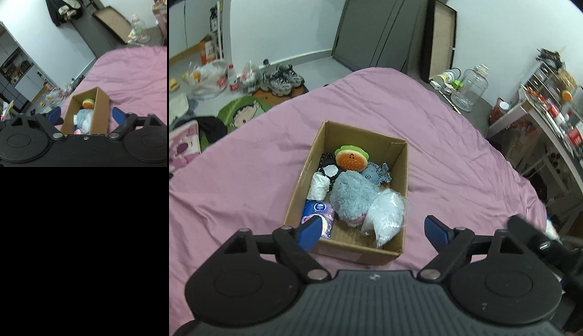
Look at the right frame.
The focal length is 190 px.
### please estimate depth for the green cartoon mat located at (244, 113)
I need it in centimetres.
90 centimetres

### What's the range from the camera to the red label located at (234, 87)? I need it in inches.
36 inches

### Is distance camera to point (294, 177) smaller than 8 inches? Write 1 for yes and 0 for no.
0

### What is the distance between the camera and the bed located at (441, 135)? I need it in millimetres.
539 millimetres

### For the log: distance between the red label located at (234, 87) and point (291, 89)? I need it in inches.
16 inches

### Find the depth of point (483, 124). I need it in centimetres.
75 centimetres

